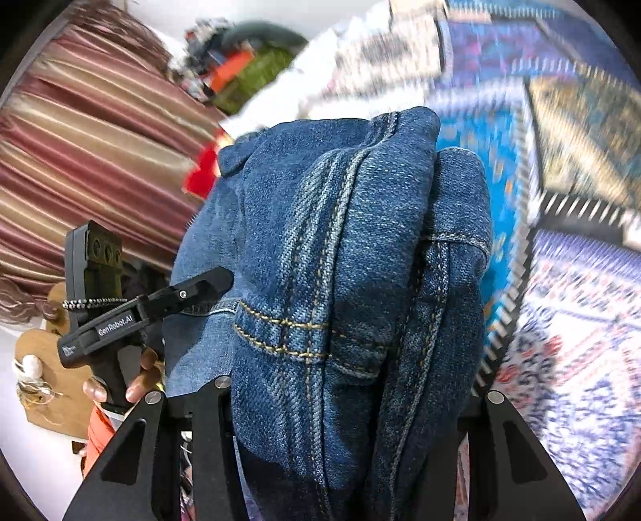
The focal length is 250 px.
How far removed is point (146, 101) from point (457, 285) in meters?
1.944

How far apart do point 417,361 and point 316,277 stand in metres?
0.041

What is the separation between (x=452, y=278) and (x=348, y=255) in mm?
34

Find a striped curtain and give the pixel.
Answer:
(80, 160)

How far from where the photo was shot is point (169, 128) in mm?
1232

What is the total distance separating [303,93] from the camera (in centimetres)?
43.7

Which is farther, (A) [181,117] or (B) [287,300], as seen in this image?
(A) [181,117]

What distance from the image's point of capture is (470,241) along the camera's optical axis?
0.071 m

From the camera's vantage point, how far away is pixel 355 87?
1.100 ft

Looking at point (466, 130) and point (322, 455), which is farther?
point (466, 130)

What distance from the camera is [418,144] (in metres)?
0.083

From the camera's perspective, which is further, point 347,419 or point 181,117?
point 181,117

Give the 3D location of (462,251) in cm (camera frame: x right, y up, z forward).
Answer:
(4.5, 0.6, 7.1)

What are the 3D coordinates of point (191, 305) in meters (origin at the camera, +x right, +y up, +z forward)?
(-0.097, -0.026, 0.161)

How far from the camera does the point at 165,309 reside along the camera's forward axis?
13.5 centimetres

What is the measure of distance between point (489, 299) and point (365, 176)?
0.134 metres

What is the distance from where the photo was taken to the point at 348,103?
0.333 metres

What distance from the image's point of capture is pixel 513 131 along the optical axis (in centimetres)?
13.6
